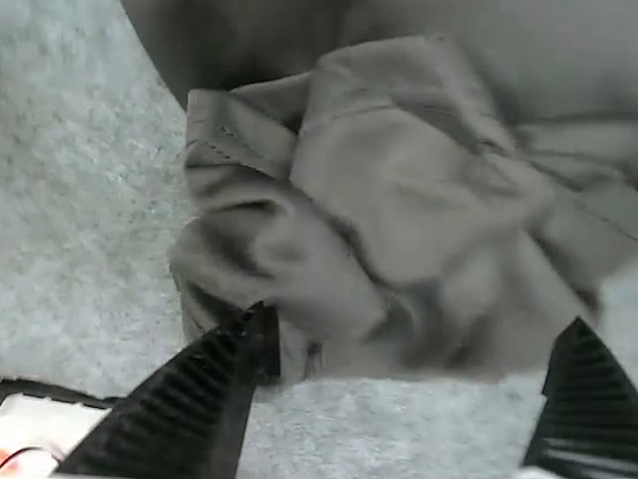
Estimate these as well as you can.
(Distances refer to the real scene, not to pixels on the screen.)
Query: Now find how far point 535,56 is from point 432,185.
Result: Around 0.048 metres.
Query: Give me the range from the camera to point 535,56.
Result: I'd estimate 0.160 metres.
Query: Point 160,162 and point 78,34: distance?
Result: That's roughly 0.046 metres.
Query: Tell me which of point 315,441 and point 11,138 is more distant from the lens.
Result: The farther one is point 315,441.
